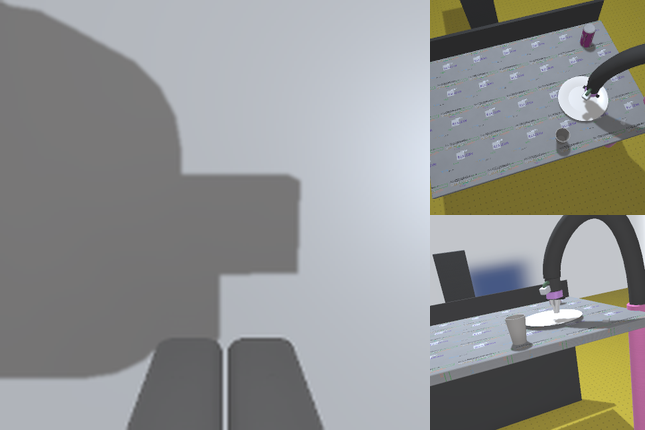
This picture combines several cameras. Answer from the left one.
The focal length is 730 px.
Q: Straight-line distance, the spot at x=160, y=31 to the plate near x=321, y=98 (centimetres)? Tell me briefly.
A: roughly 2.7 cm
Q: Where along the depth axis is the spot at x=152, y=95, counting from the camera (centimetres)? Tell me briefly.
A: Its depth is about 11.6 cm.
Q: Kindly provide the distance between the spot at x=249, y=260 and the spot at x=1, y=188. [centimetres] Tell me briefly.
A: 4.2 cm or so.
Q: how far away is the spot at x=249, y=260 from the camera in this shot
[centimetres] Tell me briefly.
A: Roughly 12.3 cm.
